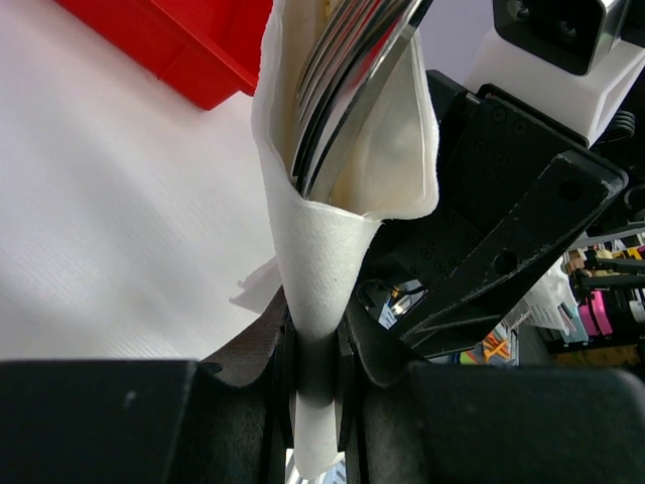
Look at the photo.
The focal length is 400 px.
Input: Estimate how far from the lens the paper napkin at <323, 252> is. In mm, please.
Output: approx. 88 mm
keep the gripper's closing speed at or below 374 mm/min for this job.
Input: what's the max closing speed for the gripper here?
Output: 374 mm/min
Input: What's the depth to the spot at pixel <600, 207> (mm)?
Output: approx. 129 mm
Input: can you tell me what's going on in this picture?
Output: a black gripper is pinching a white napkin-like wrap with metal cutlery in it, over a white surface with a plastic bin at the top left and robot hardware and clutter on the right.
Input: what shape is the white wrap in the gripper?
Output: a cone, open at the top
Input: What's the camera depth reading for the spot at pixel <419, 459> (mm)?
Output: approx. 35 mm
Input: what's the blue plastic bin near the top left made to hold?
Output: the plastic bin near the top left is red, not blue, and i can't tell what it's meant to hold.
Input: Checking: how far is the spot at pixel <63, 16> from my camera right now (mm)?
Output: approx. 317 mm
